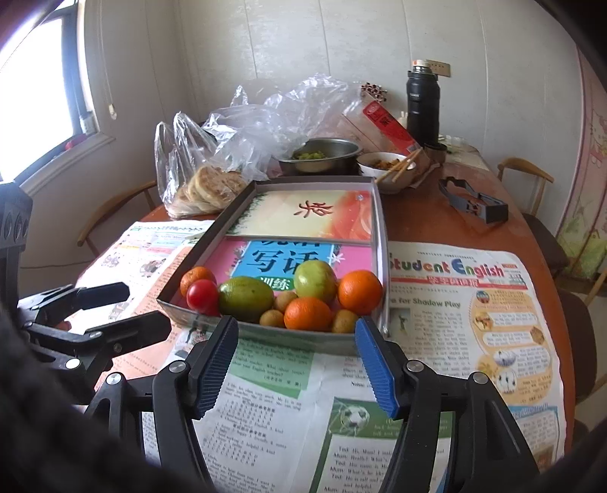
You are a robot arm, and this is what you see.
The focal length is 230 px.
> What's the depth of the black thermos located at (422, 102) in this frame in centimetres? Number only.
46.7
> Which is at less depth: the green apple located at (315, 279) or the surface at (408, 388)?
surface at (408, 388)
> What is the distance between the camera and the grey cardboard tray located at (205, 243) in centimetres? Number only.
29.8
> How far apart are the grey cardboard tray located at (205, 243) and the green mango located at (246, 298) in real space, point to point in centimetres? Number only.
14.1
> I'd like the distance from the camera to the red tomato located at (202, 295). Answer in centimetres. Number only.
18.5
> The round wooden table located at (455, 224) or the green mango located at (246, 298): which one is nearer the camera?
green mango
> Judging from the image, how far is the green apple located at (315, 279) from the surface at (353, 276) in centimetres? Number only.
3.3
